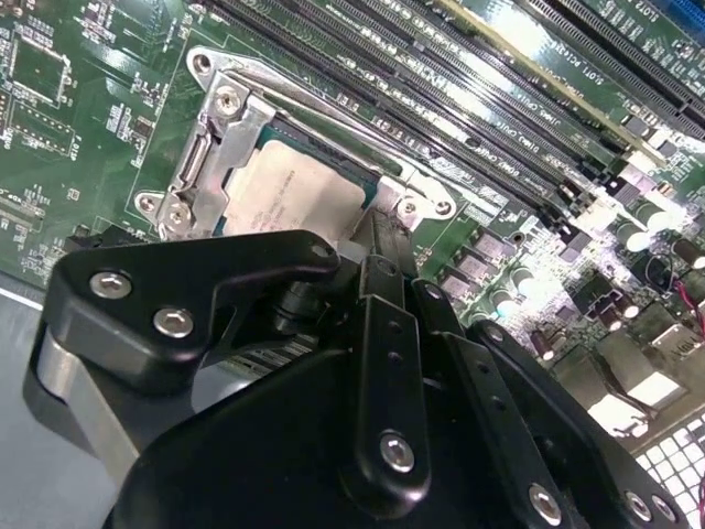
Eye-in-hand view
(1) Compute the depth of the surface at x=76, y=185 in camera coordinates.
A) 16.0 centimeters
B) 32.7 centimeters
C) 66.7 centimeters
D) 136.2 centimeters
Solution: A) 16.0 centimeters
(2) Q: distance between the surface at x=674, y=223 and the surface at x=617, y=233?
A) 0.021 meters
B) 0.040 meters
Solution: A) 0.021 meters
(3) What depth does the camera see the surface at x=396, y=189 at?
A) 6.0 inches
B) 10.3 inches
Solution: A) 6.0 inches
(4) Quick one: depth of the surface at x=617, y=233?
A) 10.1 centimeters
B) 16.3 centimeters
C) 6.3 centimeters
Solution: B) 16.3 centimeters
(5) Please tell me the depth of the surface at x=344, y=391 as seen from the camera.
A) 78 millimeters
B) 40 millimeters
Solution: A) 78 millimeters
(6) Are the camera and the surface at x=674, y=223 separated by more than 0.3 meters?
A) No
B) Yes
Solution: A) No
